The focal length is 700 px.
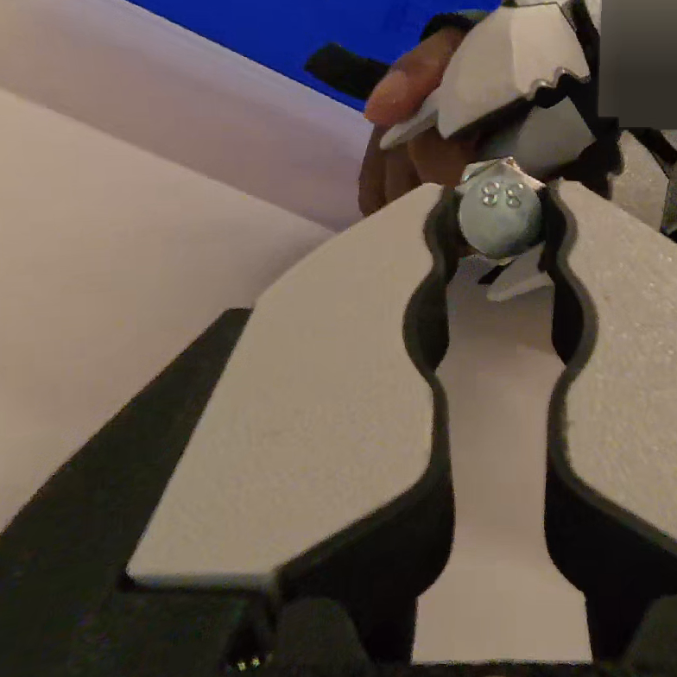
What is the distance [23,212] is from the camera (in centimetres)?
24.9

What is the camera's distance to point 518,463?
0.241m

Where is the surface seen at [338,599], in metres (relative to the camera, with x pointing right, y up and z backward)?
(0.001, -0.024, -0.071)

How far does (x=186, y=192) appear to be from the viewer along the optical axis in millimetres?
290

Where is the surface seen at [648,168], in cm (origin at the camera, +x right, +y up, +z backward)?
(10.0, 5.4, -20.2)

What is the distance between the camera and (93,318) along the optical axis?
0.740 feet

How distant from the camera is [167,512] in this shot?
0.254 ft

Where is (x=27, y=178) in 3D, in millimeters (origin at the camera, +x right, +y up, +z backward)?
(-100, 57, -263)

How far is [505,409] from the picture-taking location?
26.2 cm

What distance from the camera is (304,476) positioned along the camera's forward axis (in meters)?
0.078

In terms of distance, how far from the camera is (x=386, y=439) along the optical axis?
0.079m

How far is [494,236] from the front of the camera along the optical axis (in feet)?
0.391
